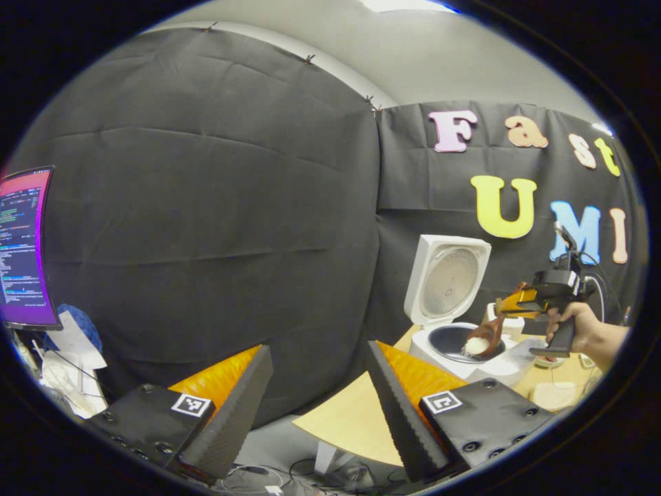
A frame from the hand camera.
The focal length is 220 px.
Measure how far the surface at <349, 93> and the surface at <315, 357> are from each other.
=> 178.0 centimetres
What distance separates the surface at <447, 307> from the surface at <383, 227>?
=> 75.6 centimetres
Give me the depth of the surface at <189, 211>.
=> 53.0 centimetres
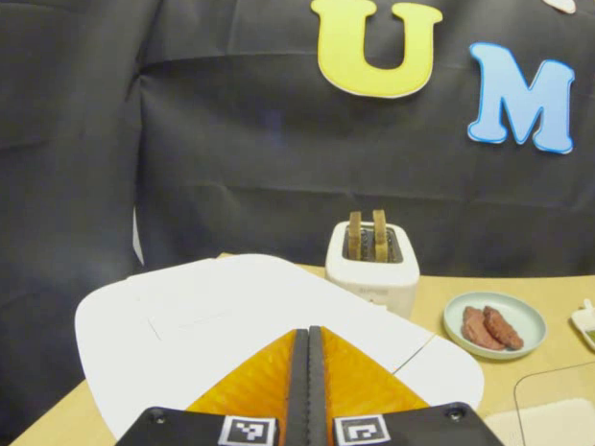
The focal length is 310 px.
Measure how far the surface at <70, 236> and the surface at <389, 260> are from each other.
=> 79.8 centimetres
What distance separates the surface at <429, 66> from the surface at <249, 419>?
=> 84.3 centimetres
Give me the depth of the surface at <471, 331>.
=> 47.1 centimetres
